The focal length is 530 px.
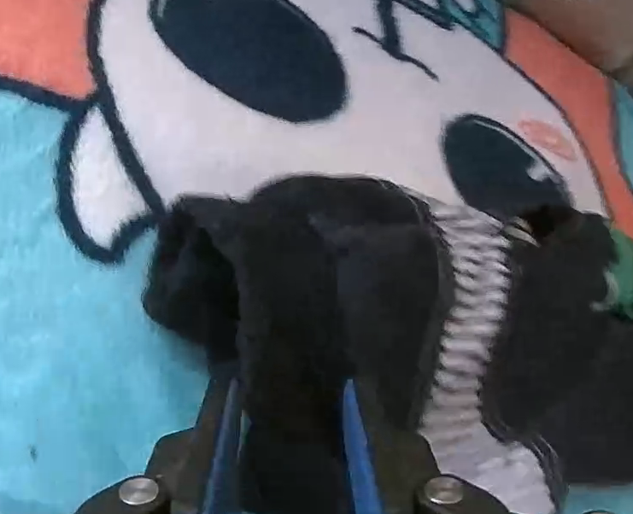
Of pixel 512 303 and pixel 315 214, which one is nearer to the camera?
pixel 315 214

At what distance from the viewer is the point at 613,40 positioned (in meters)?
0.358

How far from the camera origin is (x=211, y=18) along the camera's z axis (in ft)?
0.759

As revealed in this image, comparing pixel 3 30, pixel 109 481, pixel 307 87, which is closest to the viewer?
pixel 109 481

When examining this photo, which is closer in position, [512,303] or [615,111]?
[512,303]

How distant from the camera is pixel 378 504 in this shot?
0.077 meters

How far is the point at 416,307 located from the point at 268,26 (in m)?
0.163

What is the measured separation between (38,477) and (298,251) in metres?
0.110

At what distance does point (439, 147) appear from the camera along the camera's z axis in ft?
0.870

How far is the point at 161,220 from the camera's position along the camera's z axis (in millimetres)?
184

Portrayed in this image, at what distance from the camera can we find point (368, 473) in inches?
3.32

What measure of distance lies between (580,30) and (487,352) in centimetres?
32.0

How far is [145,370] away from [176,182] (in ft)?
0.233

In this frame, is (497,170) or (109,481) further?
(497,170)

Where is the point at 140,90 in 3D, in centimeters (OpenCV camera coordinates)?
(-7.1, -6.8, 19.8)

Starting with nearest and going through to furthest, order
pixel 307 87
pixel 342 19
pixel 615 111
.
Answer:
pixel 307 87
pixel 342 19
pixel 615 111

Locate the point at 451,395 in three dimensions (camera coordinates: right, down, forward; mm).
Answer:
(48, 49, 177)

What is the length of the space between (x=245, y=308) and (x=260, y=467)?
4.9 centimetres

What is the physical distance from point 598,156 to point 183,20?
298 mm

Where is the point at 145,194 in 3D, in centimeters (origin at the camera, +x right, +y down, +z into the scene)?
(-6.2, -2.3, 18.4)

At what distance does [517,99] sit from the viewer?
31.7cm

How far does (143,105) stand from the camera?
0.196m

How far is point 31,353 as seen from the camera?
149 mm
